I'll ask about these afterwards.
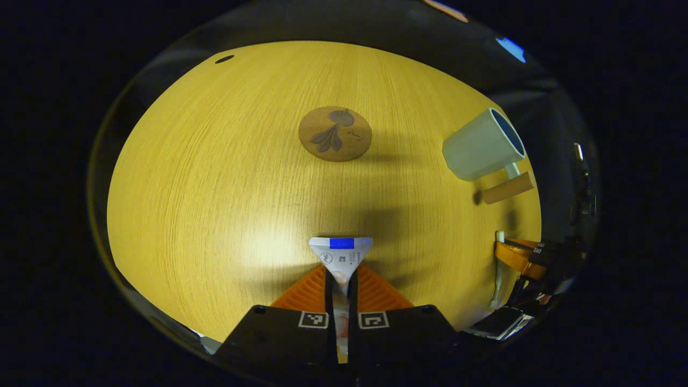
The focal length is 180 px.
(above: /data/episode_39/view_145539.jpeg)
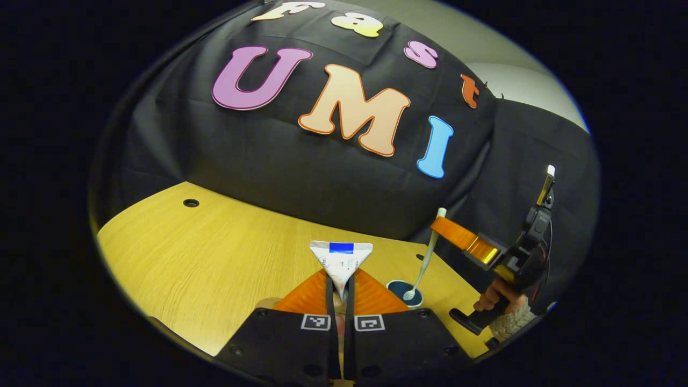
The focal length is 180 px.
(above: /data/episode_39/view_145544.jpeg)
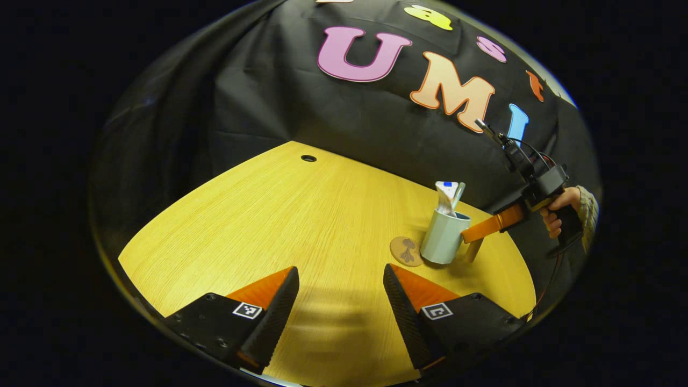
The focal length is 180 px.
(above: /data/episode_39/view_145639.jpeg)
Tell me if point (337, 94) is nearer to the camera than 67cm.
yes

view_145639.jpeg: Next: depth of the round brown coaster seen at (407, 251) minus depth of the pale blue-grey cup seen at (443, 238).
Roughly 5.0cm.

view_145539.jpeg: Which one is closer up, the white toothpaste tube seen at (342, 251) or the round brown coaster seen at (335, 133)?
The white toothpaste tube, I think.

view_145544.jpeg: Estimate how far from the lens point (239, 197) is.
Somewhere near 52.5cm.

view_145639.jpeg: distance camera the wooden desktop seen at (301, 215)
Maybe 33.2cm.

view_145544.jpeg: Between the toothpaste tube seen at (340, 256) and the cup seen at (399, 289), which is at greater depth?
The cup, by depth.

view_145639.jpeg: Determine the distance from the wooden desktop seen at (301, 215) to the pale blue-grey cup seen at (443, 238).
The distance is about 28.0cm.

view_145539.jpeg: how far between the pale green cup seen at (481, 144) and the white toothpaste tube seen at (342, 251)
The distance is about 20.5cm.

